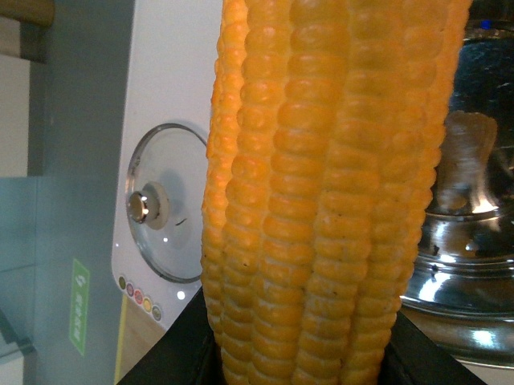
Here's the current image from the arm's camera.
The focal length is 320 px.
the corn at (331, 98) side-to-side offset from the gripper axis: 0.5 centimeters right
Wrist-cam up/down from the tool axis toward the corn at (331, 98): up
